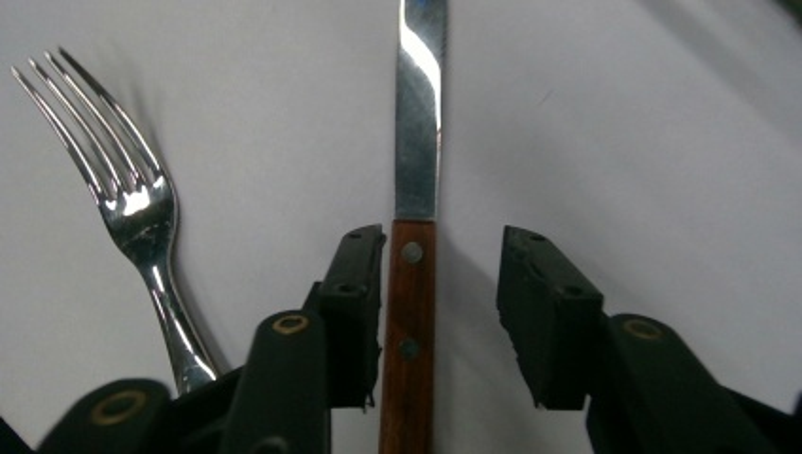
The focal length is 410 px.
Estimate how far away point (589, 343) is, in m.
0.071
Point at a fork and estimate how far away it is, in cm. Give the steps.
Position in the image: (123, 173)
Edge pixels: (107, 226), (174, 191)
Size in the image = sqrt((174 - 107)^2 + (226 - 191)^2) = 76 px
Physical size: about 2.4 cm
Depth = focal length * physical size / size in the image = 410 * 2.4 / 76 = 12.9 cm
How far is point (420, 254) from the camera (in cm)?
12.6
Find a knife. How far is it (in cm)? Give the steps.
Position in the image: (407, 394)
Edge pixels: (394, 226), (434, 227)
Size in the image = sqrt((434 - 394)^2 + (227 - 226)^2) = 40 px
Physical size: about 1.2 cm
Depth = focal length * physical size / size in the image = 410 * 1.2 / 40 = 12.3 cm
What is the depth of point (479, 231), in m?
0.127
